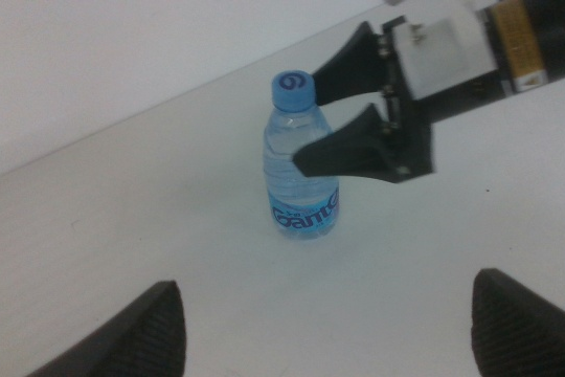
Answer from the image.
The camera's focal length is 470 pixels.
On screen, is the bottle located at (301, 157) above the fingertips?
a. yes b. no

a. yes

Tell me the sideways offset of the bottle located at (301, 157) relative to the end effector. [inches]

Left: 0.5 in

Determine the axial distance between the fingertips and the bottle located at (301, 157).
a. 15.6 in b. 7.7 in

b. 7.7 in

